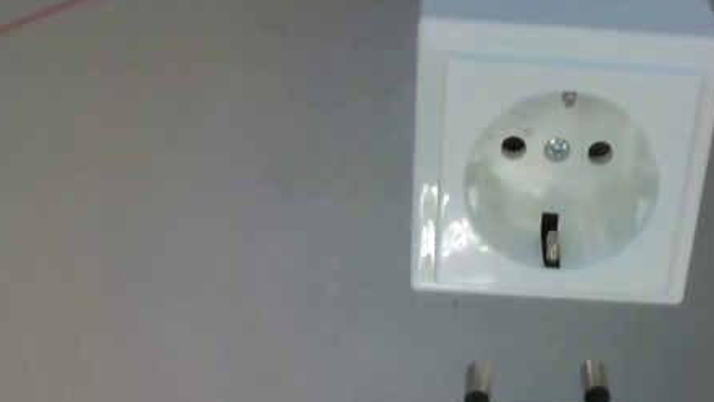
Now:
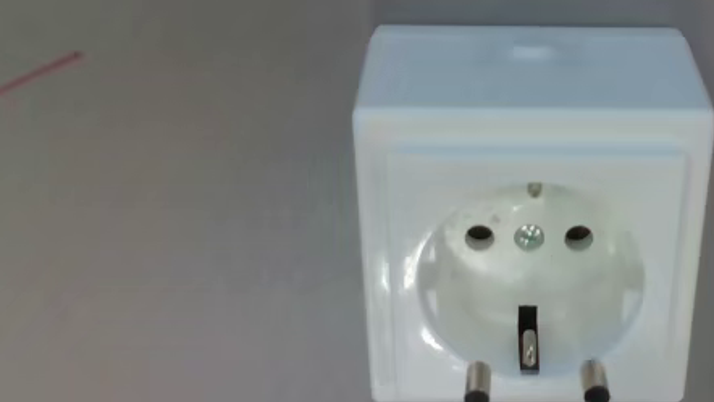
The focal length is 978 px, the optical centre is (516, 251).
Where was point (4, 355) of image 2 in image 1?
[63, 247]
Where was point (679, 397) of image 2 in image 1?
[679, 300]
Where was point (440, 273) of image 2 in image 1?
[479, 175]
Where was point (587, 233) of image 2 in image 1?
[607, 149]
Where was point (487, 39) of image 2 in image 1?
out of view
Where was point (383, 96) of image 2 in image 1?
[445, 9]
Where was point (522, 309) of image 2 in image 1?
[545, 215]
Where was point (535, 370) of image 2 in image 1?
[557, 266]
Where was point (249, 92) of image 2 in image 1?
[310, 14]
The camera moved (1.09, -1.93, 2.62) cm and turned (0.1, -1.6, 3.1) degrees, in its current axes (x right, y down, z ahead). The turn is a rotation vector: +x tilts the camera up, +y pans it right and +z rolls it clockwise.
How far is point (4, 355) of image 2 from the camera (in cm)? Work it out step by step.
Same point in image 1: (63, 247)
Lens distortion: small
Corrected for the turn = (63, 247) rotated by (-0.1, 1.6, -3.1) degrees = (96, 272)
Disparity in x = 96 − 4 = 92 px
Pixels from centre = 96 − 516 = -420 px
Depth = (focal length × move right − pixels from centre × move ahead) ÷ disparity = (978 × 1.09 − (-420) × 2.62) ÷ 92 = (1066.02 − (-1100.4)) ÷ 92 = 2166.42 ÷ 92 = 23.5 cm
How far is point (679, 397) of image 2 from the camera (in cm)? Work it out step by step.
Same point in image 1: (679, 300)
Lens distortion: small
Corrected for the turn = (679, 300) rotated by (-0.1, 1.6, -3.1) degrees = (710, 292)
Disparity in y = 292 − 397 = -105 px
Pixels from centre = 292 − 251 = 41 px
Depth = (focal length × move down − pixels from centre × move ahead) ÷ disparity = (978 × (-1.93) − 41 × 2.62) ÷ (-105) = (-1887.54 − 107.42) ÷ (-105) = -1994.96 ÷ (-105) = 19.0 cm
